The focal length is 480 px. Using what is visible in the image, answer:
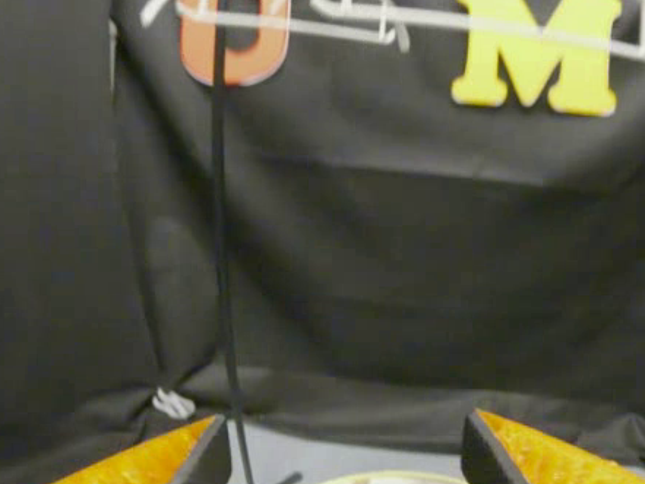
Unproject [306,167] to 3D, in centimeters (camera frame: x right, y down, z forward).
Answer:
(-2.0, -10.2, 56.0)

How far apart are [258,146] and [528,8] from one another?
37.6 centimetres

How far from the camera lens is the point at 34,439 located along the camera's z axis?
500 millimetres

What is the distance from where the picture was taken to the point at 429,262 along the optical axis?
55.0 centimetres

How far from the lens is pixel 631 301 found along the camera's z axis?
1.596 feet

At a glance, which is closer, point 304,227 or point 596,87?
point 596,87

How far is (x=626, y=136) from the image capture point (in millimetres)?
428

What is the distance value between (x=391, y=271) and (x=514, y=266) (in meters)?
0.15

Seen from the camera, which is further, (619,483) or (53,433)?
(53,433)

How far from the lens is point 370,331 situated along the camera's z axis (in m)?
0.60

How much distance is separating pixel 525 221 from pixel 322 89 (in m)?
0.29

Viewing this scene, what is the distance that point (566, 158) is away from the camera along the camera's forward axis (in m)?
0.46

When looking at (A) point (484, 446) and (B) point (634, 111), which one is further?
(B) point (634, 111)

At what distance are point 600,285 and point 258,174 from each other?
456mm

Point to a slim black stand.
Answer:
[221,271]

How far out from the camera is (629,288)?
0.48 meters

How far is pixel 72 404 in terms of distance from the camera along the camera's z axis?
53.8 cm

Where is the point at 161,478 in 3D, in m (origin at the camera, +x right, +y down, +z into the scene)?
(-0.043, 0.071, 0.104)
